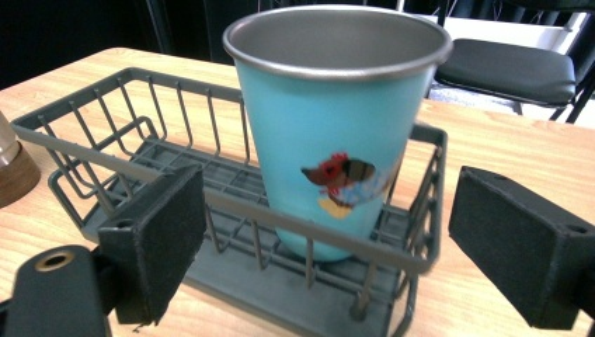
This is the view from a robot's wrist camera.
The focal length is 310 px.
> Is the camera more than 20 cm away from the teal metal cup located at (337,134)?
no
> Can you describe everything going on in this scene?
A light blue metal cup with a colorful cartoon-like picture on it stands in a dark grey wire-style basket on a light wooden table. Two black gripper fingers are on either side in the foreground. A black chair is visible in the background at the upper right.
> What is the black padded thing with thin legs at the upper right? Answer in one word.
Chair
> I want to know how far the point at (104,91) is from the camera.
approx. 21.7 cm
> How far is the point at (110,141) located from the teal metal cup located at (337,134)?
approx. 20.3 cm
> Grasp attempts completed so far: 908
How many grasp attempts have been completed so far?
So far, 908 grasp attempts have been completed.
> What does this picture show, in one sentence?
It shows a light blue metal cup standing in a grey basket on a wooden table, with a gripper's black fingers in front.
